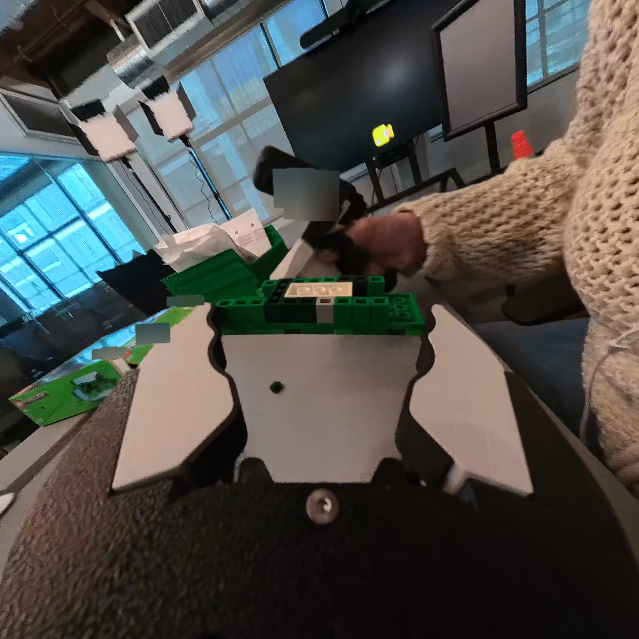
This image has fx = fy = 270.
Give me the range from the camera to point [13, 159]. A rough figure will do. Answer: 3.2 m.
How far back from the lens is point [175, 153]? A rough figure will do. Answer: 3.8 m.
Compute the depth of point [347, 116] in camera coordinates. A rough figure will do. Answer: 2.4 m.
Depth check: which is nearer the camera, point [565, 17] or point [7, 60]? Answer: Point [7, 60].
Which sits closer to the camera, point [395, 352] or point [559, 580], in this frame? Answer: Point [559, 580].
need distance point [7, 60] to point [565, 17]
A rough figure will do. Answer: 5.9 m.
